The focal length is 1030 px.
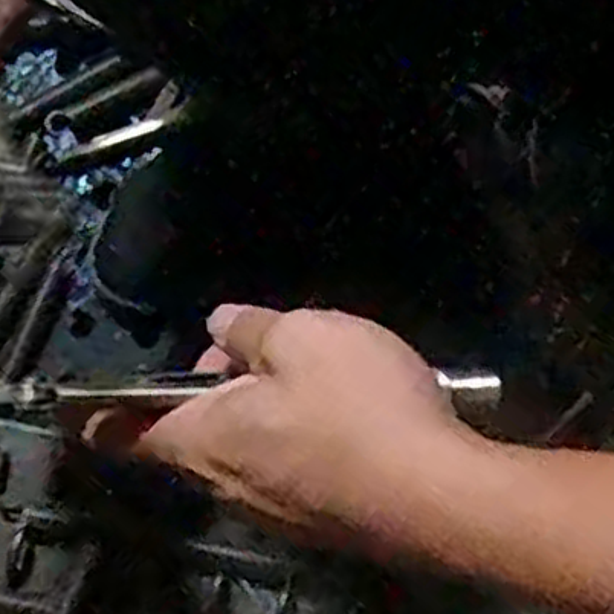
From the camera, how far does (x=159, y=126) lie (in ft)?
2.576

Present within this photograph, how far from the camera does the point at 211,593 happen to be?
25.39 inches

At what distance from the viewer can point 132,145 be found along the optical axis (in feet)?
2.568

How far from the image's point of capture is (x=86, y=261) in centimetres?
77.8

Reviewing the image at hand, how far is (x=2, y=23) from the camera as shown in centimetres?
37.7

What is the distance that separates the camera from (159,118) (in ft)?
2.571

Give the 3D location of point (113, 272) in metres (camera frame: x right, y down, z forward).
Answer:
(-0.150, -0.026, 0.790)

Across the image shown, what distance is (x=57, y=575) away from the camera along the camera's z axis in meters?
0.646

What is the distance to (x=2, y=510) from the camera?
2.165ft

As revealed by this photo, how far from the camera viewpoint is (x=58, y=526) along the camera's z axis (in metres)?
0.655
